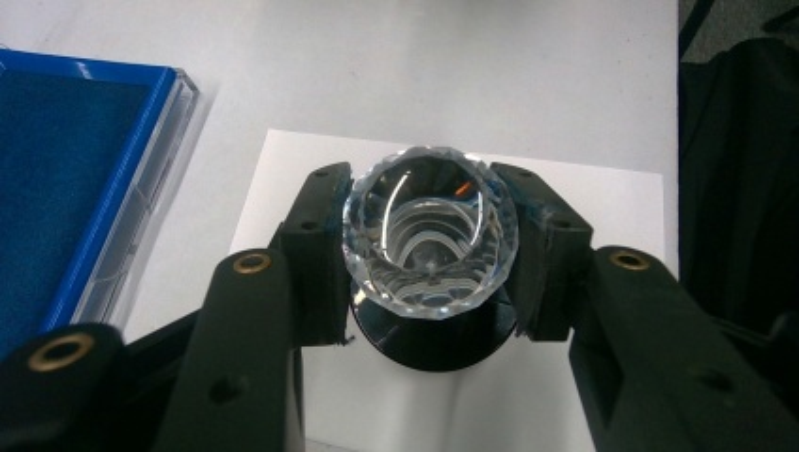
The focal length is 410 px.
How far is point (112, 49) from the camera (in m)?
0.185
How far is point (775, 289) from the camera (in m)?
0.177
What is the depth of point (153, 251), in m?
0.150
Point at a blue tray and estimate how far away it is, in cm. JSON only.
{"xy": [81, 106], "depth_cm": 15.7}
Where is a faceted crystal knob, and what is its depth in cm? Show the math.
Position in the image: (458, 249)
Edge pixels: (343, 233), (517, 233)
Size in pixels = 517 - 343 = 174 px
True size ≈ 3.8 cm
Distance = focal length × true size / size in pixels = 410 × 3.8 / 174 = 9.0 cm
